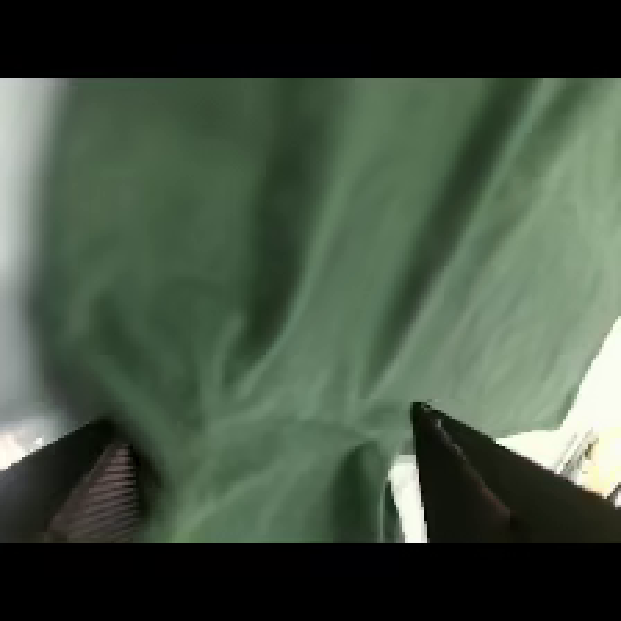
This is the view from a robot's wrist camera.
- Is the camera closer to point (572, 450) than to point (553, 439)? (Y/N)
= N
- What is the depth value of point (547, 458) (mm)? No need to be exact. Digits only.
= 626
- How far off is point (553, 439) from point (572, 450) (mm)? No need to be exact. Digits only.
= 119
